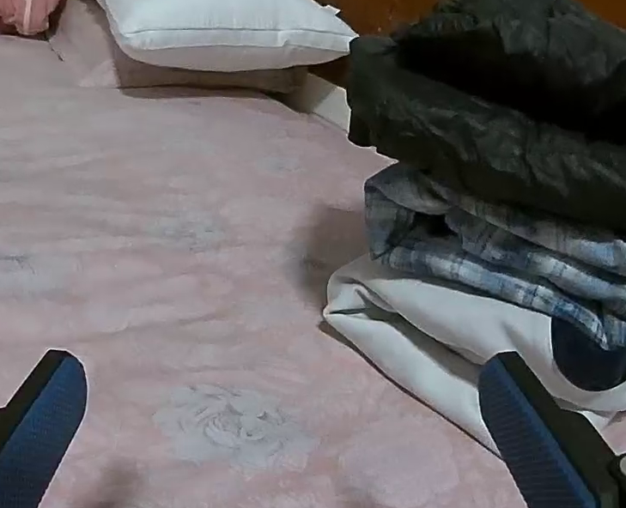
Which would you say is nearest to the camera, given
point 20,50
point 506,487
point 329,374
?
point 506,487

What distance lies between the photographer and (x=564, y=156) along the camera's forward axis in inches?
8.77

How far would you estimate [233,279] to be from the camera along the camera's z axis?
0.413 meters

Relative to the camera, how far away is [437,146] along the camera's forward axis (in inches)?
9.68

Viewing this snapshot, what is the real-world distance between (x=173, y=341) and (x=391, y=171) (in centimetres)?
17.3

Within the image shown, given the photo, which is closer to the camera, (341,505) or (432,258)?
(341,505)

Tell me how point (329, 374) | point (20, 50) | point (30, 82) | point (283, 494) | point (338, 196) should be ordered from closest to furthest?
point (283, 494) < point (329, 374) < point (338, 196) < point (30, 82) < point (20, 50)

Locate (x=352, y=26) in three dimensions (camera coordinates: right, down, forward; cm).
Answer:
(7.9, -43.2, 94.3)

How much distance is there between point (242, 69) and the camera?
846 mm

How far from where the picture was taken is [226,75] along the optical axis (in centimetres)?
90.9

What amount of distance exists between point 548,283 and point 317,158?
0.514 m

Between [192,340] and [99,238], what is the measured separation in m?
0.137

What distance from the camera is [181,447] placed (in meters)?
0.251

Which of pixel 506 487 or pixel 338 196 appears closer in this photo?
pixel 506 487

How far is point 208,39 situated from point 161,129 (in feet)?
0.588

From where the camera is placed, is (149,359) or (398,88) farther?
(149,359)

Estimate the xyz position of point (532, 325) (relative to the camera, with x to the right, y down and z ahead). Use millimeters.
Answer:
(120, 40, 270)

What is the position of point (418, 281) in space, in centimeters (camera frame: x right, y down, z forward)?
(6.5, 1.8, 32.3)

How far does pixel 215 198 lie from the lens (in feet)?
1.756

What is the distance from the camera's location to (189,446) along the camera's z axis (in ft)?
0.828

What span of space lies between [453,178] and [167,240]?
271 mm

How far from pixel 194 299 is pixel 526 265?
9.00 inches

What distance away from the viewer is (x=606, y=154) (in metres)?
0.219
